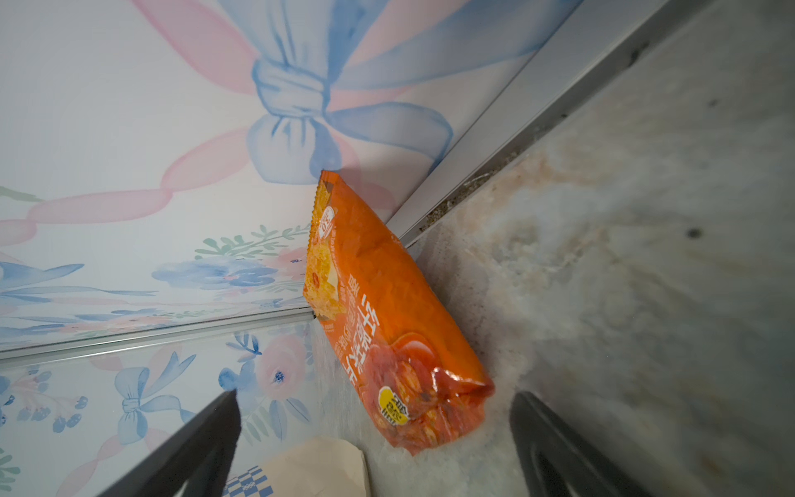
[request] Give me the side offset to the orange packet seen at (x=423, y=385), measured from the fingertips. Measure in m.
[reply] Right by 0.017 m
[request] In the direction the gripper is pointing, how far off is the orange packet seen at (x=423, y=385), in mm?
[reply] 14 mm
